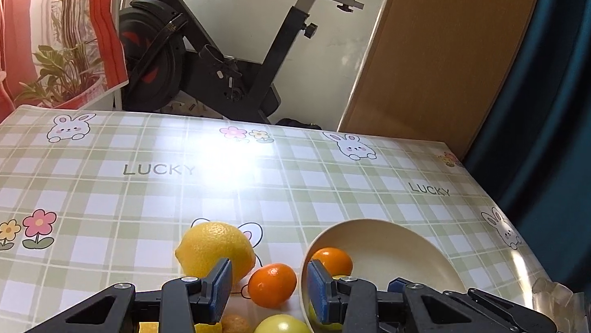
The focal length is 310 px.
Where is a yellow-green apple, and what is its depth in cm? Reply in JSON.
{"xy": [280, 332], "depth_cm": 19.6}
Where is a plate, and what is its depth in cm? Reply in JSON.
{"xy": [388, 249], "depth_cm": 32.4}
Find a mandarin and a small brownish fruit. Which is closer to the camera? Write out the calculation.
Mandarin: pixel (272, 283), depth ≈ 24.1 cm
Small brownish fruit: pixel (236, 330), depth ≈ 21.1 cm
Depths: 21.1 < 24.1
Closer to the camera: small brownish fruit
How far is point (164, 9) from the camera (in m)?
0.933
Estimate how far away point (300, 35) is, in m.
1.176
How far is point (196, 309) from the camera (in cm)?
9.8
